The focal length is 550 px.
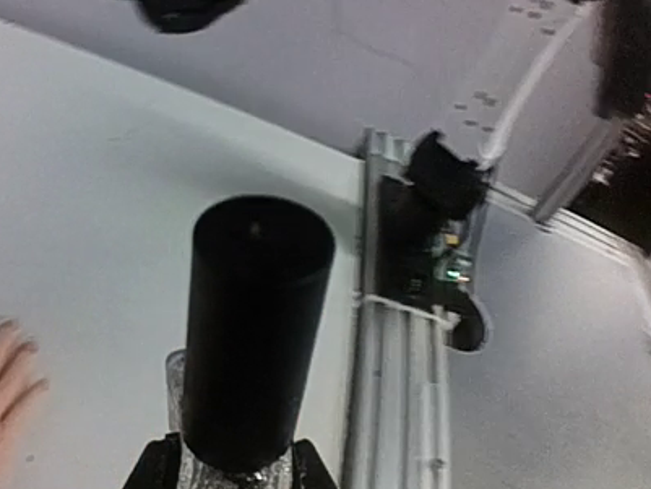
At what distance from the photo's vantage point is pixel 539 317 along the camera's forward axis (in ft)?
2.197

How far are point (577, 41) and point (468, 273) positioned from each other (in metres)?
0.344

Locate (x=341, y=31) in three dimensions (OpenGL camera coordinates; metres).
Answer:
(0.026, 0.269, -0.671)

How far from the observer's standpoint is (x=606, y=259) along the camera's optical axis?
0.866m

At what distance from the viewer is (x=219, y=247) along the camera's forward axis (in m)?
0.057

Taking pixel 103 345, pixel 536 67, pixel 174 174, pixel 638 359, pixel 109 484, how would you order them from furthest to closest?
1. pixel 638 359
2. pixel 174 174
3. pixel 536 67
4. pixel 103 345
5. pixel 109 484

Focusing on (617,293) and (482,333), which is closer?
(482,333)

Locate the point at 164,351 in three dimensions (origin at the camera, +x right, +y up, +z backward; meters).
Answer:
(-0.127, -0.089, -0.429)

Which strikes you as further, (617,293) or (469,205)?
(617,293)

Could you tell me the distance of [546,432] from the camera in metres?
0.540

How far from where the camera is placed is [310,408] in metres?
0.453

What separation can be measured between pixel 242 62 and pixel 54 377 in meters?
0.492

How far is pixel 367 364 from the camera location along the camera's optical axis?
0.501 meters

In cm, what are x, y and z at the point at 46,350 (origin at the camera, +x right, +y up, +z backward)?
(-20.9, -8.6, -38.0)

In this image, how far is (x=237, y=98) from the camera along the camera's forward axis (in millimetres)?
742

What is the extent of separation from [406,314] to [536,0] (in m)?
0.324

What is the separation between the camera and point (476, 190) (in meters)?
0.542

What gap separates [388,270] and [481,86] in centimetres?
21.6

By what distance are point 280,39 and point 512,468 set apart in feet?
1.870

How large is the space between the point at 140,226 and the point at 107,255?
0.168 feet

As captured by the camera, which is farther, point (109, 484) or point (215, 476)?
point (109, 484)

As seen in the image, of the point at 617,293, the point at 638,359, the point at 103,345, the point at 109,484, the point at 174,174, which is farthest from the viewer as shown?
the point at 617,293

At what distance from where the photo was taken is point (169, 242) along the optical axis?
1.670 ft
